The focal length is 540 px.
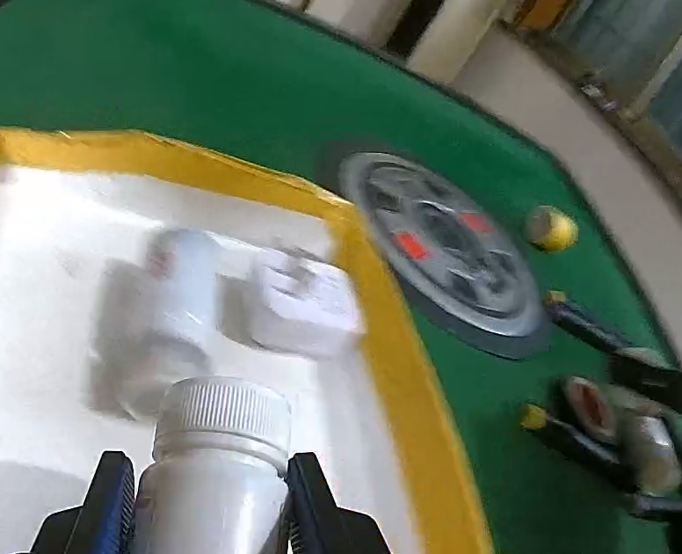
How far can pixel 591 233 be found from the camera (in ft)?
2.36

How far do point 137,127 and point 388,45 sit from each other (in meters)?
1.90

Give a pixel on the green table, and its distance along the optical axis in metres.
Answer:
(126, 71), 0.349 metres

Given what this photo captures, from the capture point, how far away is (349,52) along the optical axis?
663mm

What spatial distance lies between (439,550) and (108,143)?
213 millimetres

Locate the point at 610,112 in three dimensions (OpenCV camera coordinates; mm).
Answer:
(904, -535, 1554)

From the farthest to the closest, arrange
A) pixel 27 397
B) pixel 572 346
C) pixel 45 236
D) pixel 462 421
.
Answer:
pixel 572 346, pixel 462 421, pixel 45 236, pixel 27 397

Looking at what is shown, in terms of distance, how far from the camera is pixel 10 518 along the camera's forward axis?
0.12 metres

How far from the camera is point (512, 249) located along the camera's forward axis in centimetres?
48.6

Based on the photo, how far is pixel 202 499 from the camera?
0.10 metres

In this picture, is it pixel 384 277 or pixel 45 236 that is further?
pixel 384 277

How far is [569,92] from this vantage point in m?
1.72

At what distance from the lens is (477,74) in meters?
2.14

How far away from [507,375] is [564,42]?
2.04m

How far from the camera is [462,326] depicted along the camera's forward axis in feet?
1.13

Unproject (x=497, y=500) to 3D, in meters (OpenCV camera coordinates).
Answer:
(0.087, 0.111, 0.257)

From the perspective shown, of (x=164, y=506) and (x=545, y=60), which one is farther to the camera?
(x=545, y=60)

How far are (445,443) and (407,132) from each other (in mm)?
413
